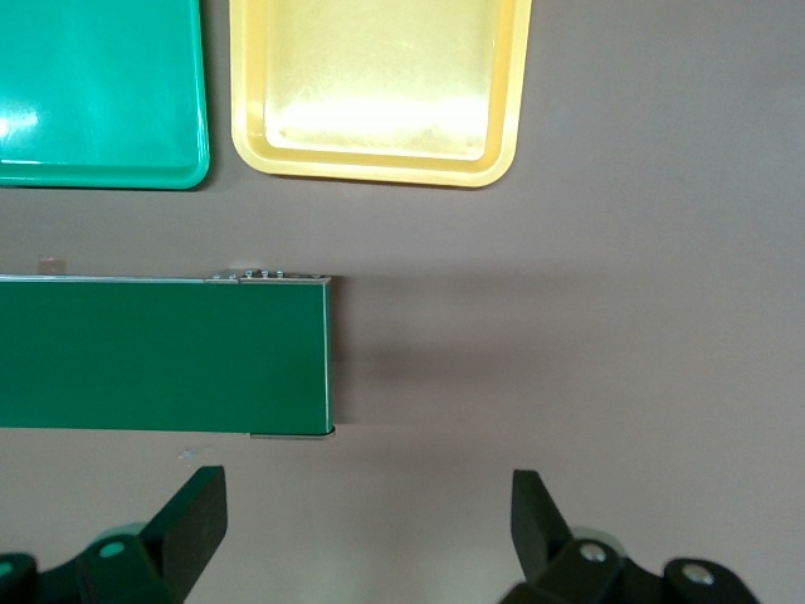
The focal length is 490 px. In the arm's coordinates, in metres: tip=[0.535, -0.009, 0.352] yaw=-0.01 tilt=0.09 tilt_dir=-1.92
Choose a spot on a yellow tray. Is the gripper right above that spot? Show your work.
Yellow tray: pixel (377, 88)
Where the gripper would land: (402, 293)
Gap right in the image ≈ -0.020 m
Gap up in the image ≈ 0.201 m
Image right, in the arm's axes = (cos(yaw), sin(yaw)) = (cos(-0.01), sin(-0.01)) = (1.000, -0.010)
Image up, in the arm's axes = (-sin(yaw), cos(yaw)) = (0.010, 1.000)
Move = gap right × image right + gap up × image up = -0.020 × (1.000, -0.010) + 0.201 × (0.010, 1.000) = (-0.018, 0.201) m
Goal = tip + move = (0.535, -0.009) + (-0.018, 0.201) = (0.517, 0.192) m
Length of the move = √((-0.018)² + 0.201²) = 0.202 m
Lined up (within 0.02 m)? 0.202 ≥ 0.02, so no
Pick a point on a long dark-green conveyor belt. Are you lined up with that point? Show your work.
Long dark-green conveyor belt: pixel (164, 352)
Where the gripper would land: (402, 293)
Gap right in the image ≈ -0.225 m
Gap up in the image ≈ -0.043 m
Image right, in the arm's axes = (cos(yaw), sin(yaw)) = (cos(-0.01), sin(-0.01)) = (1.000, -0.010)
Image up, in the arm's axes = (-sin(yaw), cos(yaw)) = (0.010, 1.000)
Move = gap right × image right + gap up × image up = -0.225 × (1.000, -0.010) + (-0.043) × (0.010, 1.000) = (-0.225, -0.041) m
Goal = tip + move = (0.535, -0.009) + (-0.225, -0.041) = (0.310, -0.050) m
Length of the move = √((-0.225)² + (-0.041)²) = 0.229 m
Lined up (within 0.02 m)? 0.229 ≥ 0.02, so no
